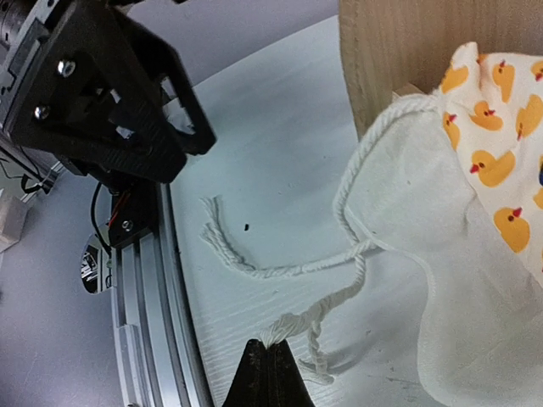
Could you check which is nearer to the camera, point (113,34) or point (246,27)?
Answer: point (113,34)
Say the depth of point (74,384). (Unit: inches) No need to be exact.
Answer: 10
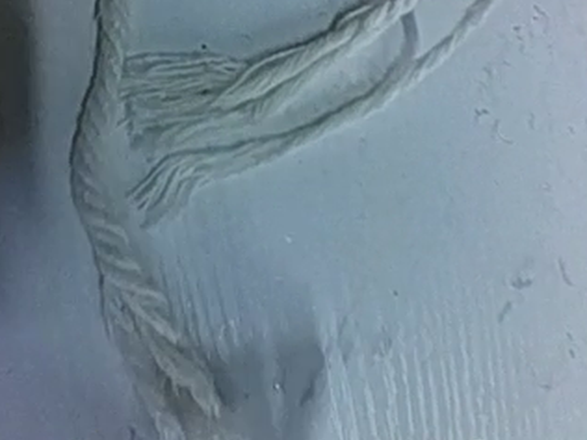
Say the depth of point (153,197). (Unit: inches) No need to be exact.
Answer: 5
